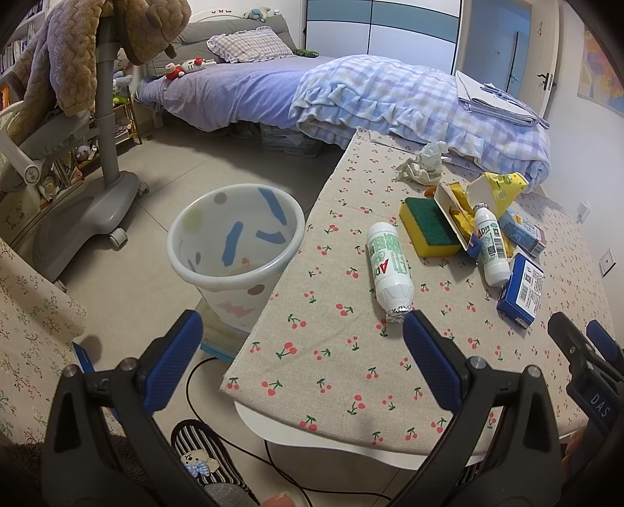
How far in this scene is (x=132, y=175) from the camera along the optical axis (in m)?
0.77

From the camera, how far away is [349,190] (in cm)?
35.1

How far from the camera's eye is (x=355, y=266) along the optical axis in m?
0.26

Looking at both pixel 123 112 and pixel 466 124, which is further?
pixel 123 112

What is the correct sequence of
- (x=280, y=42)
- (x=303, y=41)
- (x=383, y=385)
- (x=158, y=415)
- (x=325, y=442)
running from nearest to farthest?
(x=325, y=442) → (x=383, y=385) → (x=158, y=415) → (x=280, y=42) → (x=303, y=41)

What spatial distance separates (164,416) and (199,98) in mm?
1191

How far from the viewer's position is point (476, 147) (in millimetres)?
377

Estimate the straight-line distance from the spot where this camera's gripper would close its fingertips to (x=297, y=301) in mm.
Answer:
98

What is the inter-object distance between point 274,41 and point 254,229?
1915mm

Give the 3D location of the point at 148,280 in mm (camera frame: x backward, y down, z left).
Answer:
(-579, 99, 440)

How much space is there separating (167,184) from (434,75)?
105.5 cm

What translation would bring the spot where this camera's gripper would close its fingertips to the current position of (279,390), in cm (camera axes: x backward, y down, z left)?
(-3.5, 8.1, 1.8)

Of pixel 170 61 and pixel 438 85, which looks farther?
pixel 170 61

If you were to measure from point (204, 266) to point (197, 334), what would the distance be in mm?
317

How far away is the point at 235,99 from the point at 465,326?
0.98 m

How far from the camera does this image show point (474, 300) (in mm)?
229

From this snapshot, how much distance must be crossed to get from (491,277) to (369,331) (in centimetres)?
17.9

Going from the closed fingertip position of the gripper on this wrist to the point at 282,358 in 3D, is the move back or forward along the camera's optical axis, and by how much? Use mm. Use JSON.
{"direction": "forward", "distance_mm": 56}

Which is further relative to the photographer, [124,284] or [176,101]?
[176,101]

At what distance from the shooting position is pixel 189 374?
429mm

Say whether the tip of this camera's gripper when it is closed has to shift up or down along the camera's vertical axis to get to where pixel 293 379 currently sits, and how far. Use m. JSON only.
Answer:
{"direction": "down", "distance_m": 0.074}

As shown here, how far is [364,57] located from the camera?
21.05 inches

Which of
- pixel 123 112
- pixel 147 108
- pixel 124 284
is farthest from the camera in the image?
pixel 147 108

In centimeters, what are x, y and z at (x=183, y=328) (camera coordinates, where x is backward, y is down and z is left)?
(-8.5, 3.4, 4.8)

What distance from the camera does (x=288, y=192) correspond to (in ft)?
2.82

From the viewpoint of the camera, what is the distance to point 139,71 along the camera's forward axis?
3.456 ft

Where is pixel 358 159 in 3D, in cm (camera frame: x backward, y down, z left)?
(-42.2, -16.2, -10.4)
